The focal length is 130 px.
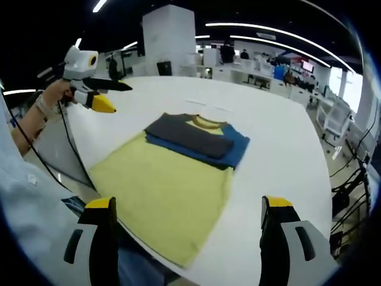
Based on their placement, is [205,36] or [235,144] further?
[205,36]

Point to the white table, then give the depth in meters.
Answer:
(280,149), 0.336 meters

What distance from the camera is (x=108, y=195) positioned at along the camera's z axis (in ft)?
0.80

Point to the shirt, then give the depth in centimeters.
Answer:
[179,169], 30.8 centimeters

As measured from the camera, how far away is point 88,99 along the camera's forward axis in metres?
0.16

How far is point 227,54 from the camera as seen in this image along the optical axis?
3429 millimetres

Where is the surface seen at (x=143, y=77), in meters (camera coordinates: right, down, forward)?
(-0.644, -0.932, 1.540)

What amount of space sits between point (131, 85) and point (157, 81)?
0.31 m

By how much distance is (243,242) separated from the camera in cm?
16.0

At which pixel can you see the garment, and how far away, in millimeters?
(169, 179), 285 millimeters

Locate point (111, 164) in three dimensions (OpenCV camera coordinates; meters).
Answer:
(-0.233, 0.062, 0.326)

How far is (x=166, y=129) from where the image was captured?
432 millimetres

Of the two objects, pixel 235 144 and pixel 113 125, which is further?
pixel 113 125

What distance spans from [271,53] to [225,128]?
6179mm

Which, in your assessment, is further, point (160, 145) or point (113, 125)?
point (113, 125)

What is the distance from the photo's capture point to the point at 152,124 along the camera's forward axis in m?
0.46

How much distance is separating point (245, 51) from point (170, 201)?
651.3cm

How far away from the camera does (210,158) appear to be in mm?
325

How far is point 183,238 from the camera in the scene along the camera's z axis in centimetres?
17.9

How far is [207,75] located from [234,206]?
3003mm
